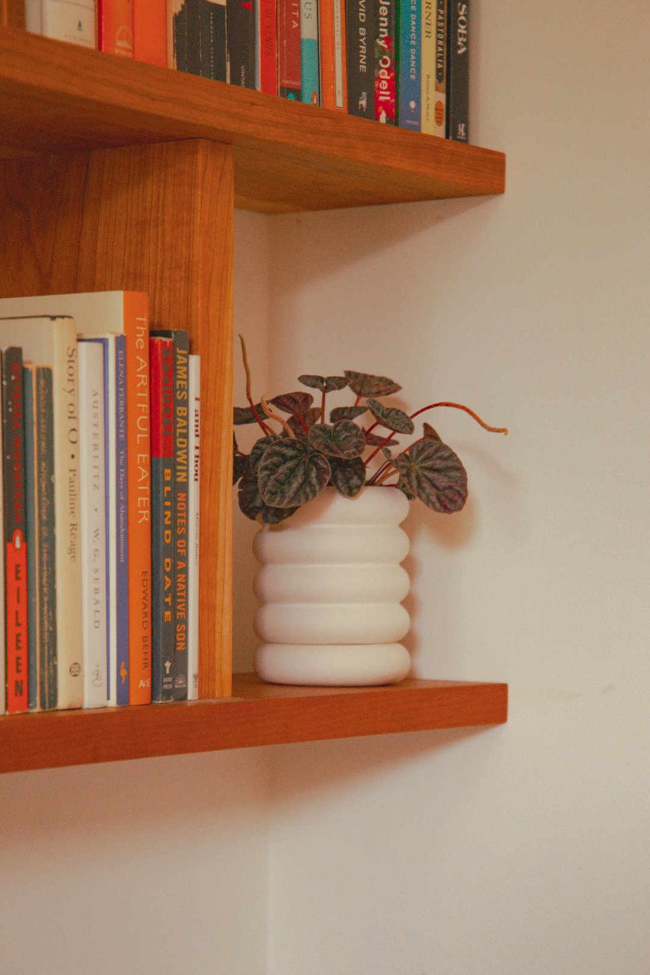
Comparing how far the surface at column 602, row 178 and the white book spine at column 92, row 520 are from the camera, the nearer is the white book spine at column 92, row 520.
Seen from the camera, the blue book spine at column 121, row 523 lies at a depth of 95.7 cm.
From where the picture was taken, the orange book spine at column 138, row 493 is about 96.5 cm away.
